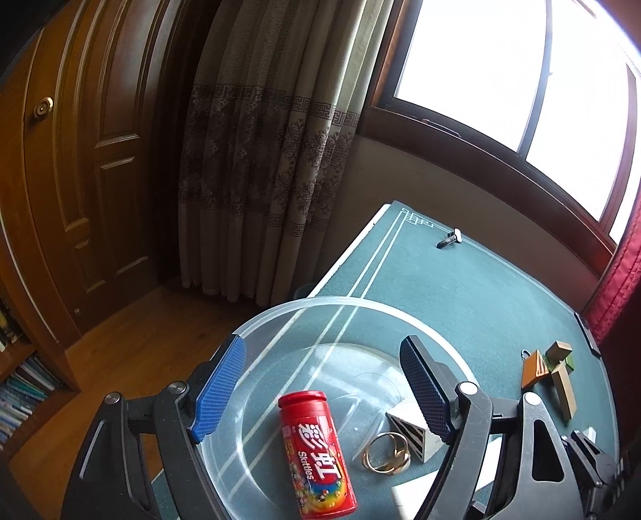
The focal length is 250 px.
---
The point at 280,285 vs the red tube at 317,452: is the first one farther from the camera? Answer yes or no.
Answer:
yes
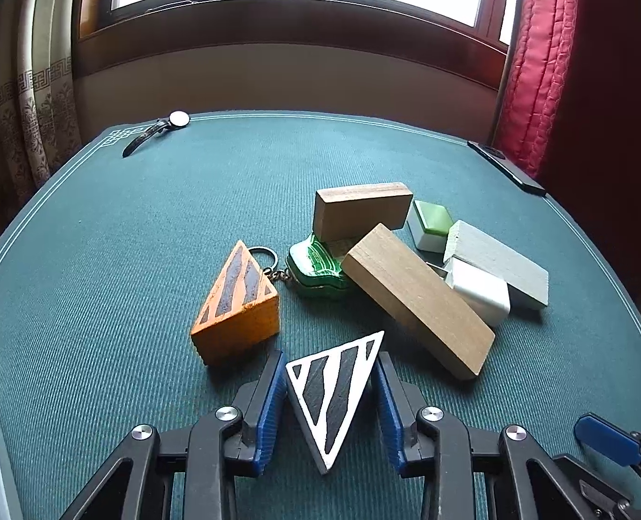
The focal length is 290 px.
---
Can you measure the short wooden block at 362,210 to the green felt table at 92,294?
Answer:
0.175 m
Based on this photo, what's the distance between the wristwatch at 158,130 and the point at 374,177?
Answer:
0.284 m
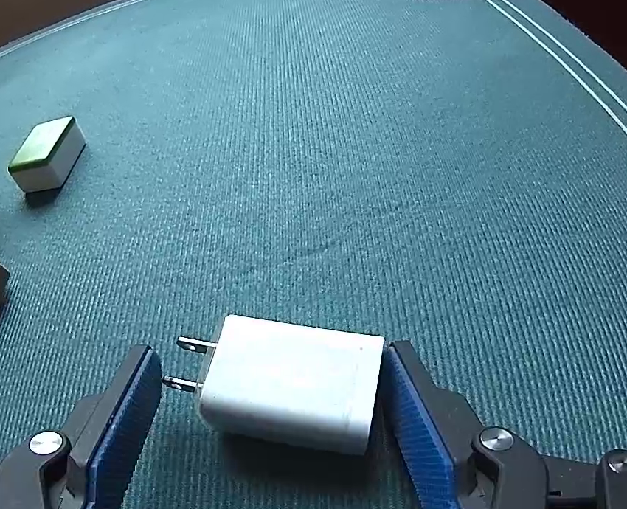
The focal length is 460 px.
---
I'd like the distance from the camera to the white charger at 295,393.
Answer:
0.105 m
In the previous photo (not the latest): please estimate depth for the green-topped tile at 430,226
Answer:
0.191 m
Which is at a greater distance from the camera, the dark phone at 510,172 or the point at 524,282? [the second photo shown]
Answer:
the dark phone at 510,172
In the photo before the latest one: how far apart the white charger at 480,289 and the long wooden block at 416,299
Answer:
0.050 m
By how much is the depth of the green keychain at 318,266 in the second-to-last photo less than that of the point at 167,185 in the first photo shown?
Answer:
0.693 m
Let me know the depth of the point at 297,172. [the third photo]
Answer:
0.188 m
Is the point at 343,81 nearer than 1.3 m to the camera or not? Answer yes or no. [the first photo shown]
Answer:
yes
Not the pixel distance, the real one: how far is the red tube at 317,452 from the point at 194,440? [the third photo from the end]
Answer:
0.090 m
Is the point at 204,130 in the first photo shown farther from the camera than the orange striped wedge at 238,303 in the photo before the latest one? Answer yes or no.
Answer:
yes
